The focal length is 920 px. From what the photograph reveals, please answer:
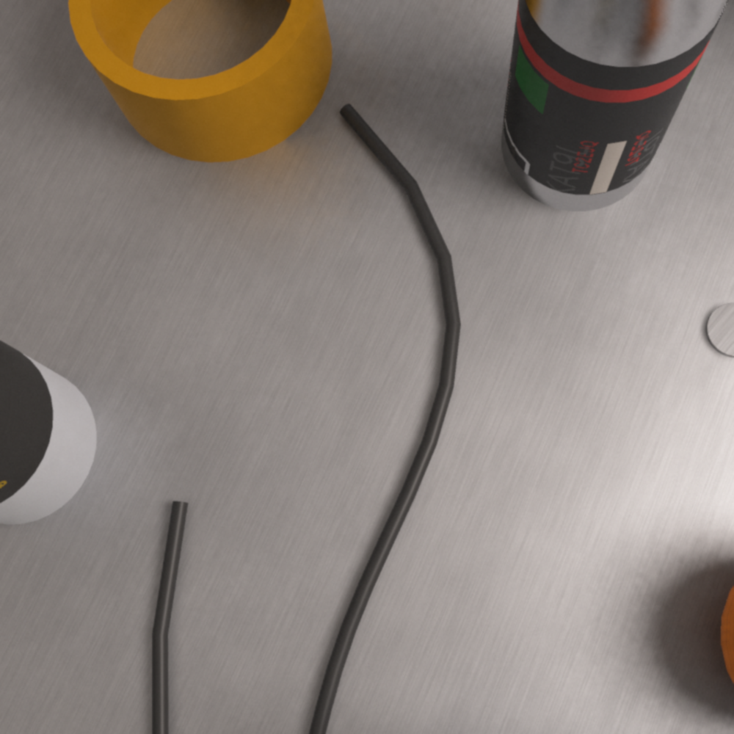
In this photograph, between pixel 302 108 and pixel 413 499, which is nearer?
pixel 413 499

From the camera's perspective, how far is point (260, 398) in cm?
34.4

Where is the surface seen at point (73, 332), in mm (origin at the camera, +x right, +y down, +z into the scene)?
(-114, -13, 357)

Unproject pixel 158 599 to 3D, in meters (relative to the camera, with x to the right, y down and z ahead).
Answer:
(-0.074, 0.082, 0.324)

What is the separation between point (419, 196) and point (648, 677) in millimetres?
191

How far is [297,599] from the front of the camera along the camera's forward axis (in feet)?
1.067

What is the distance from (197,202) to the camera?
0.366 metres

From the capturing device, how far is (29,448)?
0.293m

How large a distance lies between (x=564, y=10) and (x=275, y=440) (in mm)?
177

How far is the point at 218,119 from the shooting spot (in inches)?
13.32

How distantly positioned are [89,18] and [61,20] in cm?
6.8

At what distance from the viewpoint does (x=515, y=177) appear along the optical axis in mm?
354

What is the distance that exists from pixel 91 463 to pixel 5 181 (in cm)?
12.5

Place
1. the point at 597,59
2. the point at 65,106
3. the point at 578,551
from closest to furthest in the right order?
1. the point at 597,59
2. the point at 578,551
3. the point at 65,106

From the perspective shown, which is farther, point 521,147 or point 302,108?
point 302,108

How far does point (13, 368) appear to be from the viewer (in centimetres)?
28.5

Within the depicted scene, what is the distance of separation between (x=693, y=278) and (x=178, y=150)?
0.674 ft

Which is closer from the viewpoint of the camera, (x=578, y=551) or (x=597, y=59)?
(x=597, y=59)

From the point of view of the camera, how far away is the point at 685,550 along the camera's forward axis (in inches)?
12.55

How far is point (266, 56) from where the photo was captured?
32.5 centimetres

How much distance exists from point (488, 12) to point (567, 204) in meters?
0.093

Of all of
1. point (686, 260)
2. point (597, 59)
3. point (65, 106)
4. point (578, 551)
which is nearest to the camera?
point (597, 59)

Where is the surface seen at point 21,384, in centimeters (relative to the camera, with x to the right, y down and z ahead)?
(-10.8, 0.5, 28.7)
